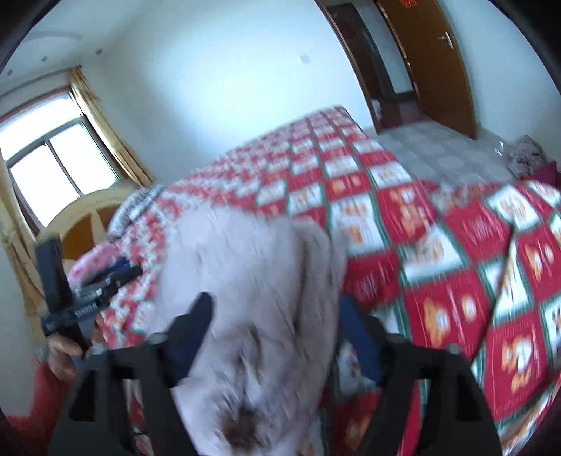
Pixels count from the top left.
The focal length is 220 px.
<question>hey which is further back, the point at 108,247 or the point at 149,278
Answer in JSON.</question>
<answer>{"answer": "point at 108,247"}</answer>
<question>What is the distance between the camera and the point at 263,109? I need it in feet. Answer in JSON.</question>
<answer>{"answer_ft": 6.3}</answer>
<question>Would the point at 211,69 be farther from the viewpoint than the point at 157,345? Answer in JSON.</question>
<answer>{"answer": true}</answer>
<question>Can you measure the point at 409,85 to the point at 263,109? I need it in feet. Answer in JSON.</question>
<answer>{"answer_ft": 9.5}</answer>
<question>From where this photo was taken, how far away is the point at 417,135? I need it in feet. Answer in JSON.</question>
<answer>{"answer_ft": 5.3}</answer>
